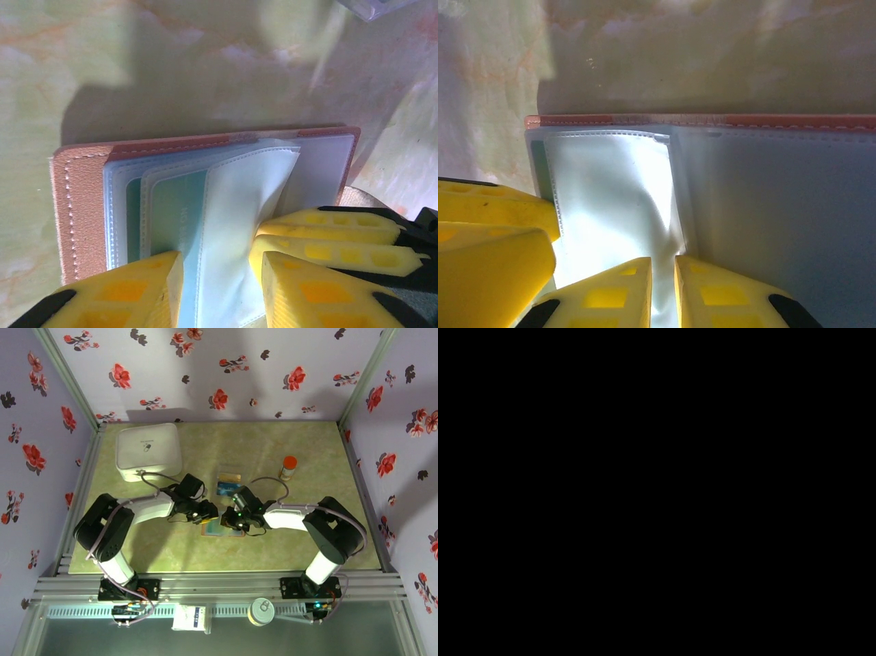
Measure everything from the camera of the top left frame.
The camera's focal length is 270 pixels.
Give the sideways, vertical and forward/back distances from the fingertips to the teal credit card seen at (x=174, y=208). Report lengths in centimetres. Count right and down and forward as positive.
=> [-1.6, -1.6, +0.2]
